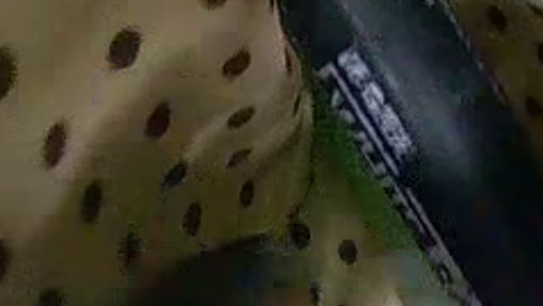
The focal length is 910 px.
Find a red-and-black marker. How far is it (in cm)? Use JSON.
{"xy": [382, 42], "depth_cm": 10.3}
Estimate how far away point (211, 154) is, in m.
0.116
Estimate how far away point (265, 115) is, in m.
0.122
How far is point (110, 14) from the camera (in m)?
0.083
